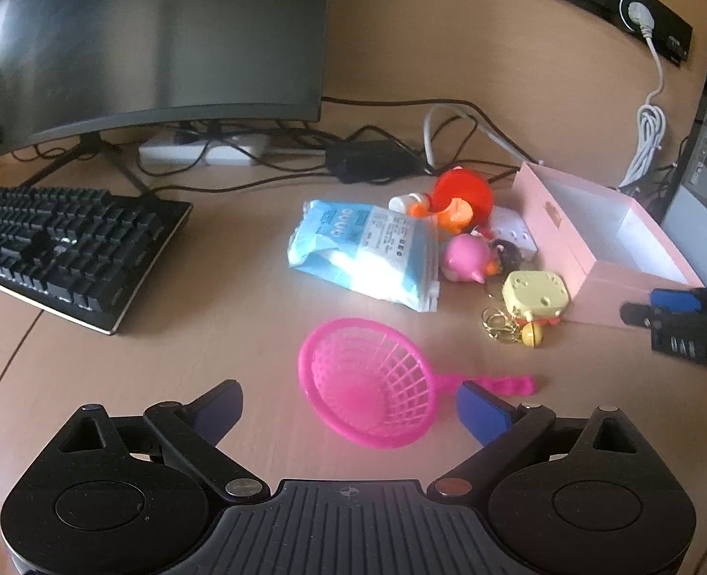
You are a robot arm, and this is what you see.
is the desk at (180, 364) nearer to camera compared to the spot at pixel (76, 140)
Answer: Yes
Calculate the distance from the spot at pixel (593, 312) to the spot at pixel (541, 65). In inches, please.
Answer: 13.4 inches
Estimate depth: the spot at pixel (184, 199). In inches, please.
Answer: 14.1 inches
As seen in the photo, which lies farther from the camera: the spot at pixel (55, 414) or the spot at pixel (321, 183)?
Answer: The spot at pixel (321, 183)
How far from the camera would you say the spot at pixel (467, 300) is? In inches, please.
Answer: 11.2 inches
